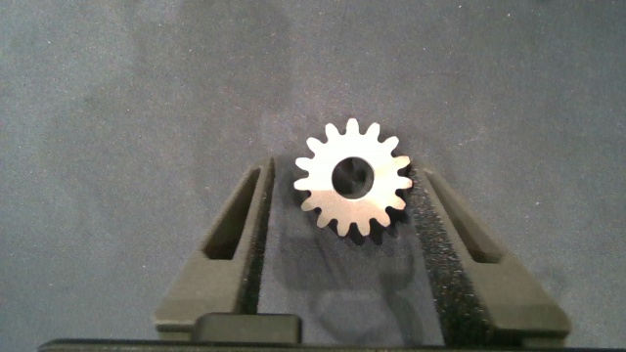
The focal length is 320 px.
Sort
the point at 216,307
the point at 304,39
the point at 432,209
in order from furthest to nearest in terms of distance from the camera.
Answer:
the point at 304,39, the point at 432,209, the point at 216,307

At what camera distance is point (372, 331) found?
5.67 inches

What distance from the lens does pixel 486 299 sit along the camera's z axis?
68 millimetres

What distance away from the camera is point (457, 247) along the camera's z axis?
3.19 inches

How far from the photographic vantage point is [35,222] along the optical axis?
141 mm

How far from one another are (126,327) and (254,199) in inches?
4.05

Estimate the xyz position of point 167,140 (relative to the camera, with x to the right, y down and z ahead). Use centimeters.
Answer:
(-6.3, -1.5, 13.8)

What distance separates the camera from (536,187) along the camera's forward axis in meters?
0.140

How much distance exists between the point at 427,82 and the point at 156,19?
0.119m

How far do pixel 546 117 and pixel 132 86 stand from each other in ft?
0.593

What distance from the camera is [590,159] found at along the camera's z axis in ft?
0.455

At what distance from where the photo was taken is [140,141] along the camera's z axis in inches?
5.44

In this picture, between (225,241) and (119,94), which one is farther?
(119,94)

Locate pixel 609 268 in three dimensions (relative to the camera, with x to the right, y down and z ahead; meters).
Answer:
(0.134, 0.042, 0.142)

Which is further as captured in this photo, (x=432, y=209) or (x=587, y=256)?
(x=587, y=256)

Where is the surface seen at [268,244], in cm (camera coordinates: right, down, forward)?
(-2.0, 3.1, 14.1)

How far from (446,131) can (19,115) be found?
0.187 m

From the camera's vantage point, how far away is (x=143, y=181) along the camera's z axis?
139 millimetres

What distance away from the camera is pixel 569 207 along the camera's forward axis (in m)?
0.140

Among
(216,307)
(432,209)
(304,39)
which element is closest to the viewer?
(216,307)

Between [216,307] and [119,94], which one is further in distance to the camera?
[119,94]

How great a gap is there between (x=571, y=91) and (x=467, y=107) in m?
0.046

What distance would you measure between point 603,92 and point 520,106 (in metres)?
0.036
